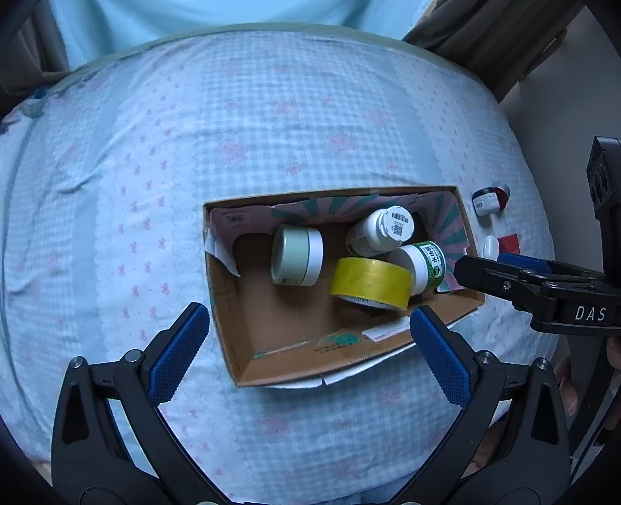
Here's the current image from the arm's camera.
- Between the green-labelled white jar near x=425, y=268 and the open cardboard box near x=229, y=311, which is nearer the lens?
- The open cardboard box
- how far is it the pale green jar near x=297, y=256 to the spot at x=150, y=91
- Roughly 16.3 in
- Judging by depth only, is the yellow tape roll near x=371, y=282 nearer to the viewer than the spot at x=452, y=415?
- Yes
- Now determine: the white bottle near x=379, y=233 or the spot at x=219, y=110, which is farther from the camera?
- The spot at x=219, y=110
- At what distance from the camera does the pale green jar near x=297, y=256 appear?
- Roughly 9.3 in
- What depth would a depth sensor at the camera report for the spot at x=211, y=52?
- Roughly 13.6 in
